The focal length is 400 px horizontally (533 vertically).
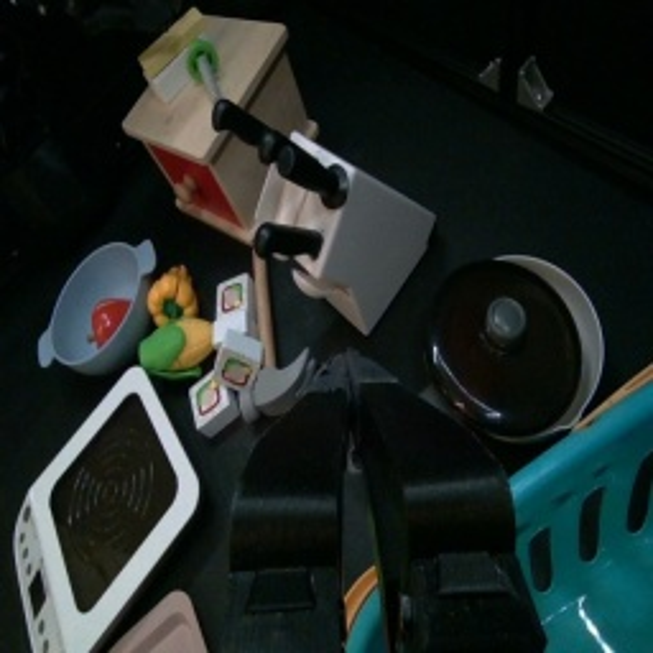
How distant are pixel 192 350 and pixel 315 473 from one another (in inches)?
14.32

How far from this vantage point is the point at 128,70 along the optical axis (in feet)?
2.090

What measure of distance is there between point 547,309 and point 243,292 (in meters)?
0.276

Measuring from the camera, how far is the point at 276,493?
6.3 centimetres

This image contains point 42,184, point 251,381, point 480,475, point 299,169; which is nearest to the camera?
point 480,475

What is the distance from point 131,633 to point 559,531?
1.053 feet

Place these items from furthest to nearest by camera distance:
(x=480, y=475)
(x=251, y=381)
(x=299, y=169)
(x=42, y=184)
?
1. (x=42, y=184)
2. (x=251, y=381)
3. (x=299, y=169)
4. (x=480, y=475)

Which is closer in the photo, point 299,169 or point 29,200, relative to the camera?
point 299,169

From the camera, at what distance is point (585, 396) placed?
0.277 metres

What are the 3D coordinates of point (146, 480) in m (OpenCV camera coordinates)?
(-0.165, 0.107, 0.362)

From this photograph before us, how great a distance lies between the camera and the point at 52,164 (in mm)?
533

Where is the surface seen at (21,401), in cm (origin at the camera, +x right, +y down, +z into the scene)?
(-38.3, 7.2, 49.5)

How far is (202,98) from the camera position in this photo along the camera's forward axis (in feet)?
1.389

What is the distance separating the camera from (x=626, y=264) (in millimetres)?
327

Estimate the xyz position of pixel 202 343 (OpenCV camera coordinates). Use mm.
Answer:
(-128, 14, 406)

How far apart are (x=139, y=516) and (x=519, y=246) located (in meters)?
0.387

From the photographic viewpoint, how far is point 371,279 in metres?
0.340

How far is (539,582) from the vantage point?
9.57 inches

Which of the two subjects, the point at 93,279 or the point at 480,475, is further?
the point at 93,279

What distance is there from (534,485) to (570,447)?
2.0cm

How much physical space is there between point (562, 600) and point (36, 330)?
24.95 inches

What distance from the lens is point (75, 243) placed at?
0.583 m

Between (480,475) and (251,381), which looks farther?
(251,381)
